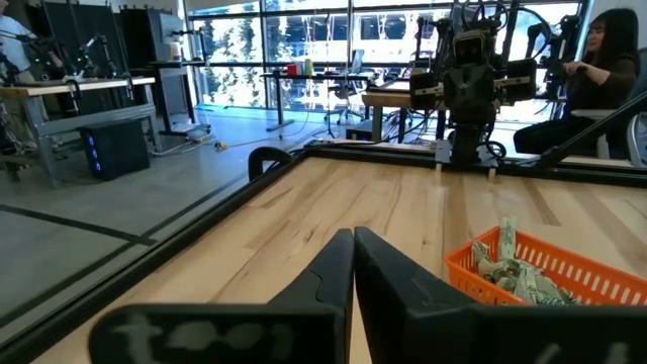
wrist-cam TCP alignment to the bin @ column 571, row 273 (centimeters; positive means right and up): [23.0, -13.4]
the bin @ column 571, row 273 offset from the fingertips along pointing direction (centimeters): 17.2
